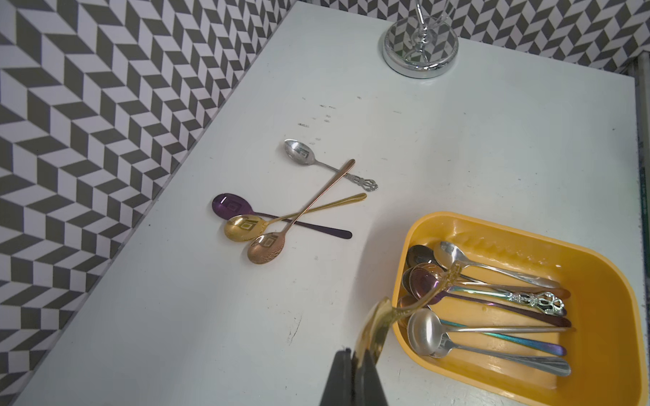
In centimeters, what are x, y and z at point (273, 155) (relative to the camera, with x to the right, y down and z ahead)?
(-8.6, -7.4, 42.6)

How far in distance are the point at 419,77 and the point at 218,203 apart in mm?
425

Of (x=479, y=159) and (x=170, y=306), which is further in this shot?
(x=479, y=159)

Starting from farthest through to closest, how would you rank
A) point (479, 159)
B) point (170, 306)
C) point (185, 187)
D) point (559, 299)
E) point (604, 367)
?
point (185, 187) → point (479, 159) → point (170, 306) → point (559, 299) → point (604, 367)

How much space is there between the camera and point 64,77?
0.919ft

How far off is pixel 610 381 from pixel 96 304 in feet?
2.061

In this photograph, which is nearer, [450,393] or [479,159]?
[450,393]

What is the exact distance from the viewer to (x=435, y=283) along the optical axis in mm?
280

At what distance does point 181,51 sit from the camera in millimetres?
384

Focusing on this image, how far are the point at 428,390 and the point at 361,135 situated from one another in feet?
1.177

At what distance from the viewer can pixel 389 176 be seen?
388 millimetres

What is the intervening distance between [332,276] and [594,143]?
479 millimetres

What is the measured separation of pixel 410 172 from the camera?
1.274 ft

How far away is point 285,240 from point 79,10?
325mm

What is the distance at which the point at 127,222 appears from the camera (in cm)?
37.9

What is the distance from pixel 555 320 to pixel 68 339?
0.638m

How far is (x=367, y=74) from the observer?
48.8 centimetres

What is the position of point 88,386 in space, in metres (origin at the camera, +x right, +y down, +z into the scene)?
(-0.299, 0.218, 0.308)

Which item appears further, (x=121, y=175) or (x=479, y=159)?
(x=479, y=159)

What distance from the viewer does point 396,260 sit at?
0.331m

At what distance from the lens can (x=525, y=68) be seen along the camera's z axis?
1.508 feet

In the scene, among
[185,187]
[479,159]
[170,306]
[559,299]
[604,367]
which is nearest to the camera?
[604,367]

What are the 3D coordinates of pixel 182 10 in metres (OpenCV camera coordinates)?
(-0.203, -0.257, 0.370)
